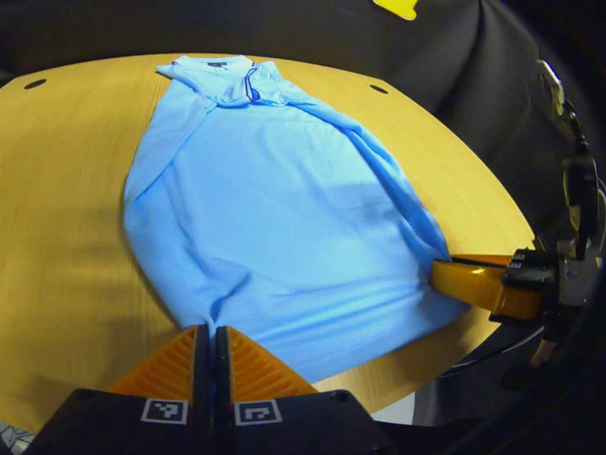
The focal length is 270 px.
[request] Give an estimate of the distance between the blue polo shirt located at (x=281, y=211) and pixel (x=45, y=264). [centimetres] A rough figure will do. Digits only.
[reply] 18
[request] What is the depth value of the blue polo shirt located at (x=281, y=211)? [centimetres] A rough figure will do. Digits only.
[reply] 21
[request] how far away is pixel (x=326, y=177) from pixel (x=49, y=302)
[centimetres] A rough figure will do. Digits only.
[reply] 26
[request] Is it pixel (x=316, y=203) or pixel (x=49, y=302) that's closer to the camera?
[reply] pixel (x=49, y=302)
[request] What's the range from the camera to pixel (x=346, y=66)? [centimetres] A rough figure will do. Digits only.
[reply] 63
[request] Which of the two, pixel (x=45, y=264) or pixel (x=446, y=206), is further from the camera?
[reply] pixel (x=446, y=206)
